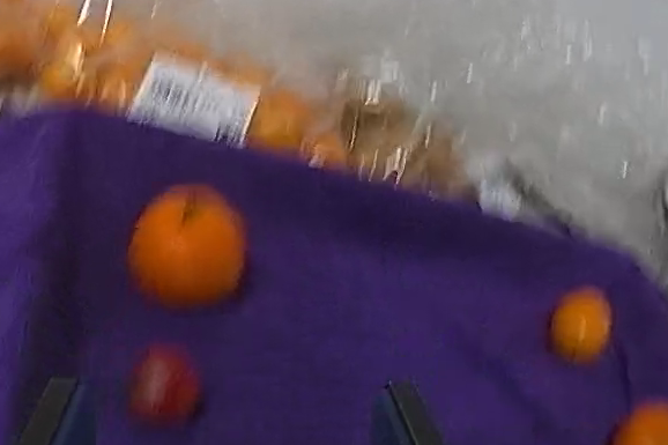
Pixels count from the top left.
1. For someone standing in front of the camera and facing it, is the red fruit seen at 163,386 to their right or left?
(1) left (2) right
(2) right
2. Two boxes are each made to snugly fit one item, the round orange seen at 188,235 or the red fruit seen at 163,386. Which box is made for the round orange seen at 188,235, the bigger box or the smaller box?
(1) the bigger box (2) the smaller box
(1) the bigger box
3. If someone claimed the red fruit seen at 163,386 is larger than the round orange seen at 188,235, would they be in error?
(1) yes (2) no
(1) yes
